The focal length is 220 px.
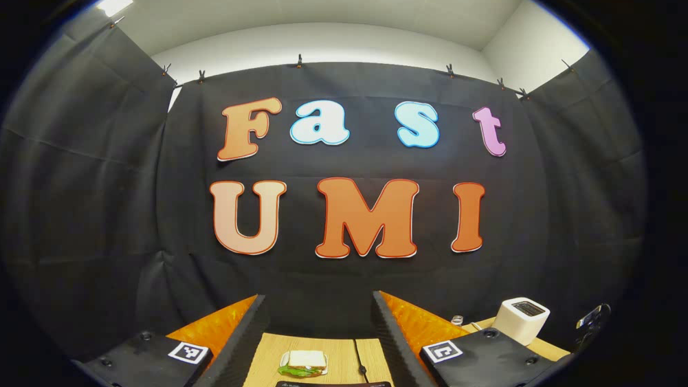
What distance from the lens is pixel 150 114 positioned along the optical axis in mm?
691

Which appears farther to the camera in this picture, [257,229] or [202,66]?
[202,66]

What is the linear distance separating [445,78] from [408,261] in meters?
1.01

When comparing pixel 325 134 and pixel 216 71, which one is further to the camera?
pixel 216 71

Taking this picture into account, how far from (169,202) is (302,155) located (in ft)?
2.03

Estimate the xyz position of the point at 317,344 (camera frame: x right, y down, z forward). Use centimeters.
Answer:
(-7.2, 63.7, 63.6)

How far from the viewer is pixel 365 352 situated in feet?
1.90

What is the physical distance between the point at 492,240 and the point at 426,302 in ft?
1.27

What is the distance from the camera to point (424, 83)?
0.90 meters

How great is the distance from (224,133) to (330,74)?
1.914ft

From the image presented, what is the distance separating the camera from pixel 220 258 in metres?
0.72

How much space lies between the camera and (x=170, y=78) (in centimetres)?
82.1

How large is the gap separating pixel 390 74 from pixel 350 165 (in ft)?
1.94

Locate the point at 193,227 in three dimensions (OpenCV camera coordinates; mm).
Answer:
(-614, 162, 740)

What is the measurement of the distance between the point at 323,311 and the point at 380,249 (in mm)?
349

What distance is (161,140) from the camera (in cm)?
76.6

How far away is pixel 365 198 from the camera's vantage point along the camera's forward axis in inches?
30.52

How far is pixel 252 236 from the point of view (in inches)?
29.28

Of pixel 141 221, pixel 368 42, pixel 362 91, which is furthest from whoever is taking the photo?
pixel 368 42

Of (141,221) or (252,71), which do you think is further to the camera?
(252,71)

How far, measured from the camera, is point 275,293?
0.72 metres

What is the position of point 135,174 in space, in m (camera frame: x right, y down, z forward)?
(-0.853, -0.099, 0.597)

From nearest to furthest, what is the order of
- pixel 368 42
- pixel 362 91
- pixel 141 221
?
pixel 141 221, pixel 362 91, pixel 368 42
